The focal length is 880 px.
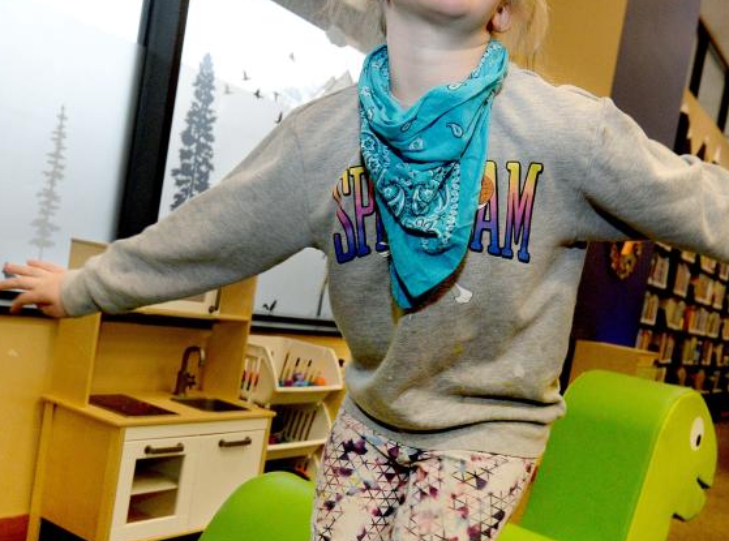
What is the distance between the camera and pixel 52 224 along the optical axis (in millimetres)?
3344

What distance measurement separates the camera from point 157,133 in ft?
11.8

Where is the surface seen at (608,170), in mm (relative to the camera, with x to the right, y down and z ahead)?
(303, -121, 1114)

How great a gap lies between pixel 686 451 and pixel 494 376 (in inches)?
58.1

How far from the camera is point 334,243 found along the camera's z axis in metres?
1.16

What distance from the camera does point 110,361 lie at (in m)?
3.46

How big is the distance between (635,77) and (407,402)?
16.0 feet

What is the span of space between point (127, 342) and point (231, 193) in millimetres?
2473

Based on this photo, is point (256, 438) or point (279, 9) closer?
point (256, 438)

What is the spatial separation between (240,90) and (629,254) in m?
3.17

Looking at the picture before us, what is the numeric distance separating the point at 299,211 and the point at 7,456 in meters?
2.37

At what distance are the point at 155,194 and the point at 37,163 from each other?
490mm

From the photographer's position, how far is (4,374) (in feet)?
10.0

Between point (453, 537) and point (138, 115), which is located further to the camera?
point (138, 115)

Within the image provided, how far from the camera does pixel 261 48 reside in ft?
13.7

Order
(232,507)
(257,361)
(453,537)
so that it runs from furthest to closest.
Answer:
(257,361), (232,507), (453,537)

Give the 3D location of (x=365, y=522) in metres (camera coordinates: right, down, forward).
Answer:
(0.00, 0.33, 1.13)

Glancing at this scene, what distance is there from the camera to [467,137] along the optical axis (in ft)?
3.48

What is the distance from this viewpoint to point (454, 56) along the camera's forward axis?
1120 mm

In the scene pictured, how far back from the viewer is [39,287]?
4.11 feet

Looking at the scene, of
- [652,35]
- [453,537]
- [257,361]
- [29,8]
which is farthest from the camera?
[652,35]

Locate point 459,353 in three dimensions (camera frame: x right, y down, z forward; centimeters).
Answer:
(12, 11, 111)

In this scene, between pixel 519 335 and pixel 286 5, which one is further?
pixel 286 5
